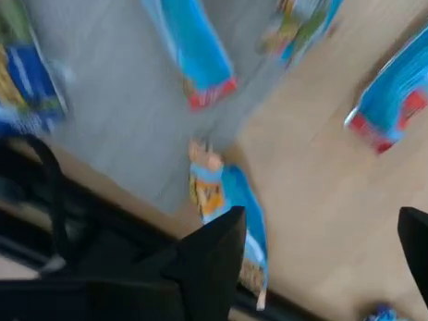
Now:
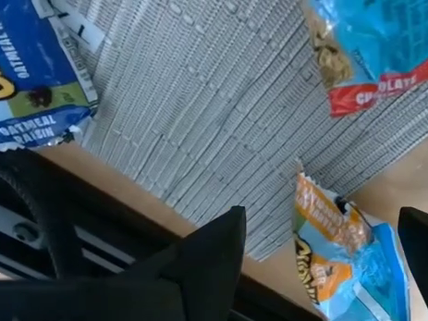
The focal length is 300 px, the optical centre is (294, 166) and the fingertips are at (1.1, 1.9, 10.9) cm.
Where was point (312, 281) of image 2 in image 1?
[199, 202]
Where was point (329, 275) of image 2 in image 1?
[208, 196]
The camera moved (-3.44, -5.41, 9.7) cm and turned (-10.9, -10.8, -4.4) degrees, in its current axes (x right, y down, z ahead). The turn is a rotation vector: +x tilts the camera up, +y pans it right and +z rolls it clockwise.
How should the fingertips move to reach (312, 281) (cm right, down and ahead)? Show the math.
Same point in image 1: (199, 202)
Lens distortion: small
With the camera's turn undone = (199, 202) rotated by (10.9, 10.8, 4.4) degrees = (258, 139)
Shift in y = 139 - 281 = -142 px
Pixels from centre = 139 - 166 = -27 px
Depth = (focal length * move down - pixels from centre * move ahead) / shift = (300 * (-5.41) - (-27) * 9.7) / (-142) = (-1623 - (-261.9)) / (-142) = -1361.1 / (-142) = 9.6 cm
Right of the camera = (x - centre x) * depth / focal length = (312 - 294) * 9.6 / 300 = 0.6 cm
Down from the camera = (y - centre y) * depth / focal length = (281 - 166) * 9.6 / 300 = 3.7 cm
From the fingertips = (right, down, depth) - fingertips = (0.6, 3.7, 9.6) - (1.1, 1.9, 10.9) = (-0.5, 1.8, -1.3) cm
Would closing now pinch that exact spot? maybe
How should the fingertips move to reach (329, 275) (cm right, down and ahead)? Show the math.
Same point in image 1: (208, 196)
Lens distortion: small
With the camera's turn undone = (208, 196) rotated by (10.9, 10.8, 4.4) degrees = (267, 134)
Shift in y = 134 - 275 = -141 px
Pixels from centre = 134 - 166 = -32 px
Depth = (focal length * move down - pixels from centre * move ahead) / shift = (300 * (-5.41) - (-32) * 9.7) / (-141) = (-1623 - (-310.4)) / (-141) = -1312.6 / (-141) = 9.3 cm
Right of the camera = (x - centre x) * depth / focal length = (329 - 294) * 9.3 / 300 = 1.1 cm
Down from the camera = (y - centre y) * depth / focal length = (275 - 166) * 9.3 / 300 = 3.4 cm
From the fingertips = (right, down, depth) - fingertips = (1.1, 3.4, 9.3) - (1.1, 1.9, 10.9) = (0.0, 1.5, -1.6) cm
Would closing now pinch that exact spot? yes
